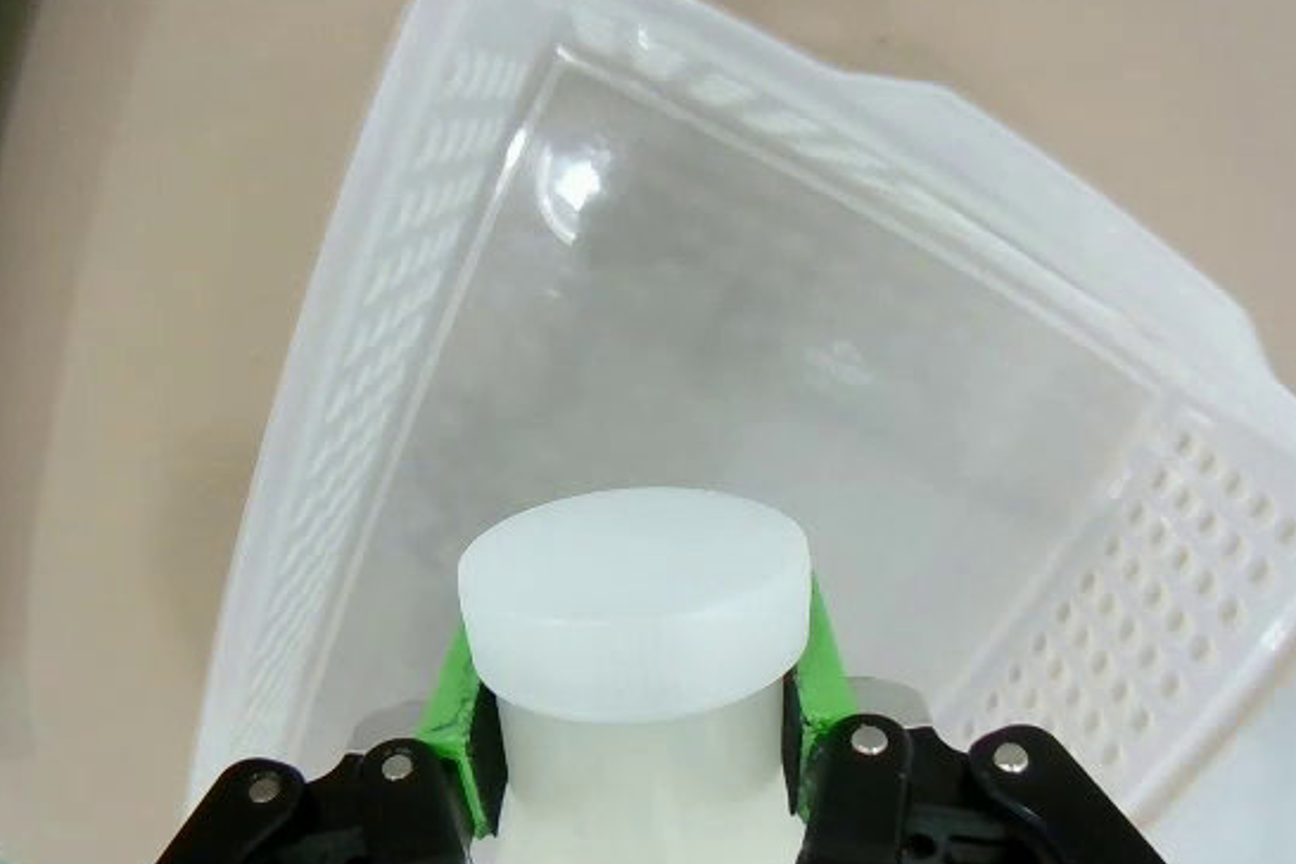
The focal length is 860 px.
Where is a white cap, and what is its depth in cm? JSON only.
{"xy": [620, 606], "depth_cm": 11.0}
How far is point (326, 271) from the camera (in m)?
0.125
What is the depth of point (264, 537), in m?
0.148
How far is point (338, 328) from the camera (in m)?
0.131
